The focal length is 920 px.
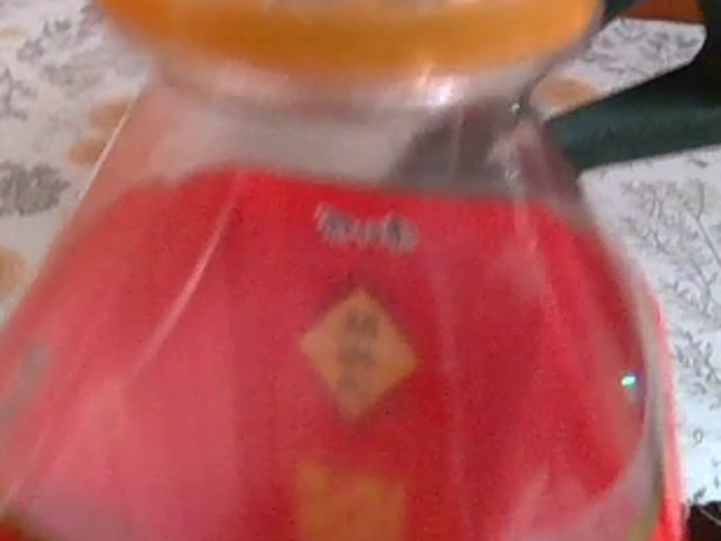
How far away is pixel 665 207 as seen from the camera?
421 mm

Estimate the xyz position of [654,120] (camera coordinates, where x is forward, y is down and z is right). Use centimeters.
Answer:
(15.3, -2.5, 4.8)

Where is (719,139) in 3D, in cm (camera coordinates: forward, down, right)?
(15.7, -2.2, 6.0)

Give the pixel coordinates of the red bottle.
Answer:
(314, 448)

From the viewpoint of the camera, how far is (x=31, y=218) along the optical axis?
0.387 m

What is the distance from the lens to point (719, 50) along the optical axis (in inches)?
6.09

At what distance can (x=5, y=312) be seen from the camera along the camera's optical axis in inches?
13.28

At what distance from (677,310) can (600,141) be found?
22.7cm

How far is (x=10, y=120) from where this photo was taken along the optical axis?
1.506 feet

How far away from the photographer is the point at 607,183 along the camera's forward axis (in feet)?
1.423

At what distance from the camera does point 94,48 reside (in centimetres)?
53.4

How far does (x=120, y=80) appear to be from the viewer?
501 millimetres
